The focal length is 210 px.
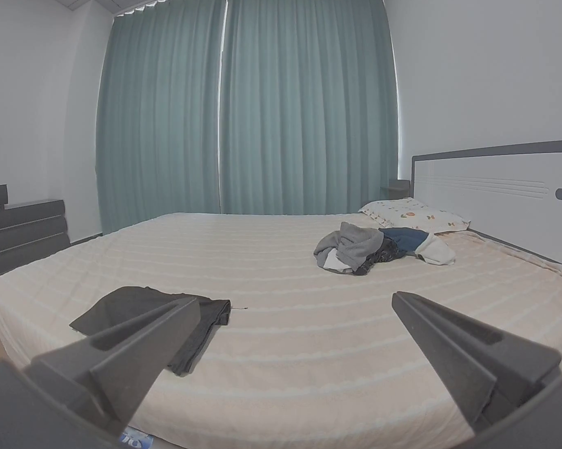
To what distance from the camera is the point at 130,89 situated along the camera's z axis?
1770mm

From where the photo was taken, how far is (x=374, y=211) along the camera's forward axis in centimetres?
137.4

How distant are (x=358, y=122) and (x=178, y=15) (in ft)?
7.626

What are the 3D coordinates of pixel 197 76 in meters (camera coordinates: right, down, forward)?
(-0.843, -1.422, 1.694)

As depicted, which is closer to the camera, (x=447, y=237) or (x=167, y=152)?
(x=447, y=237)

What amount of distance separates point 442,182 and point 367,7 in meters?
1.943

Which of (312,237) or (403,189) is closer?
(312,237)

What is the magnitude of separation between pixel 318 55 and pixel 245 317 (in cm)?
210.9

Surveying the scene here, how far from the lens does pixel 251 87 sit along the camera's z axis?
1.693 meters

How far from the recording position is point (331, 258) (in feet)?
2.316

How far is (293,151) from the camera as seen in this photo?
1.823 meters

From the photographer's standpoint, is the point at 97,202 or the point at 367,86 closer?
the point at 367,86

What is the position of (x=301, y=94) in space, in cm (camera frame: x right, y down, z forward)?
(18.3, -115.7, 167.6)

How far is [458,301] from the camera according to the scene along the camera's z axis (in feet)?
1.431

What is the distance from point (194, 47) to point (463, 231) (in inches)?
107.08

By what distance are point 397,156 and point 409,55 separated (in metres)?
0.918

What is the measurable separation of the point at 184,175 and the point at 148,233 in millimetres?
1008

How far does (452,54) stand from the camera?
794 mm

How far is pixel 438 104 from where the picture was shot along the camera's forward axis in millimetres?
1049

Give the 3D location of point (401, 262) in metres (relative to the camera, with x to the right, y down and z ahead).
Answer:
(0.436, 0.149, 0.708)

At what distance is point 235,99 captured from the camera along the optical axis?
1732mm

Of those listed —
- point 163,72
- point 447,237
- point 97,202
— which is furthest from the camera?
point 97,202

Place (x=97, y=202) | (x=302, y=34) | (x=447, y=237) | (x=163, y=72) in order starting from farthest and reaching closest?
(x=97, y=202) → (x=163, y=72) → (x=302, y=34) → (x=447, y=237)
